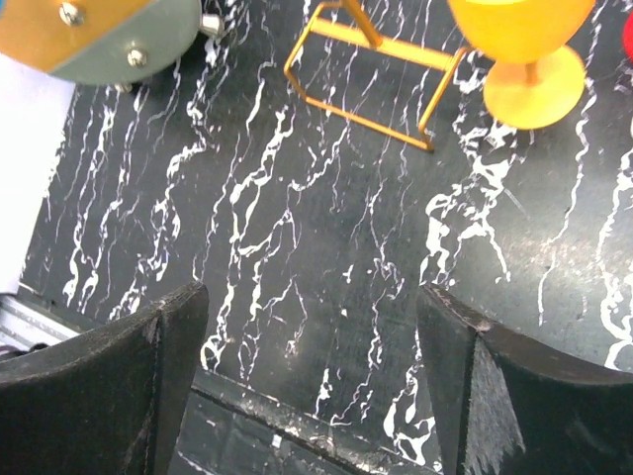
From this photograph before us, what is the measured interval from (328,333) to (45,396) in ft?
1.09

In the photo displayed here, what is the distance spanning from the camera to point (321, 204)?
1.358 feet

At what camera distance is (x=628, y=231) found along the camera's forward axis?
0.29 m

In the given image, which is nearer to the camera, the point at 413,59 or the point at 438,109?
the point at 413,59

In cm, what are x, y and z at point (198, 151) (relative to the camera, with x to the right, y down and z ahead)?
(-13.7, -9.9, 50.4)

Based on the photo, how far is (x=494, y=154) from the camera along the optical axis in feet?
1.14

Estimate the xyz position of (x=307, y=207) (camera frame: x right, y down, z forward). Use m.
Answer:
(-0.009, -0.029, 0.421)

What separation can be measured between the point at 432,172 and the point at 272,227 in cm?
16.7

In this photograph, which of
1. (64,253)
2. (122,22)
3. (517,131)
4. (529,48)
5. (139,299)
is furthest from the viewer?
(64,253)

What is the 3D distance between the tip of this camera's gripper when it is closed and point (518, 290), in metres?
0.23

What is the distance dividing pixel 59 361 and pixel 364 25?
33.2 centimetres

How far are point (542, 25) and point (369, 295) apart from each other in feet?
0.78

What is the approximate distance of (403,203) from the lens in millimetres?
376

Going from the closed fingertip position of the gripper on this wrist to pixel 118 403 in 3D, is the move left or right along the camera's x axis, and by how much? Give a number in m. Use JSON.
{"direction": "left", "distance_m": 0.038}

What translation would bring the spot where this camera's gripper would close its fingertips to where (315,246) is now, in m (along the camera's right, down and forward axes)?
(0.001, -0.010, 0.260)

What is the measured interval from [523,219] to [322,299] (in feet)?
0.60

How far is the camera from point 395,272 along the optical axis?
1.207ft

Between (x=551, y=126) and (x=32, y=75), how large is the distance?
674 millimetres

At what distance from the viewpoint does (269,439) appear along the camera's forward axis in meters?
0.40

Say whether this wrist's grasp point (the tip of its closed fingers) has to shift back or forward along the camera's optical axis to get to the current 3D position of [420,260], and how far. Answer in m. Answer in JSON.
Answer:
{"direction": "forward", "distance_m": 0.210}

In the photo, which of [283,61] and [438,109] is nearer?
[438,109]

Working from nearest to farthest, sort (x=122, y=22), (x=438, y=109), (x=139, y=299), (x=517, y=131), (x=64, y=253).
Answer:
(x=517, y=131), (x=438, y=109), (x=122, y=22), (x=139, y=299), (x=64, y=253)

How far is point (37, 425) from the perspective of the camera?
0.06 m

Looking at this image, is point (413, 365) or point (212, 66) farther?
point (212, 66)

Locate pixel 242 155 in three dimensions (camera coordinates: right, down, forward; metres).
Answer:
(-0.080, -0.089, 0.471)

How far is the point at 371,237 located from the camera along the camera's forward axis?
38.4 centimetres

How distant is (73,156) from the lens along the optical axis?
0.62m
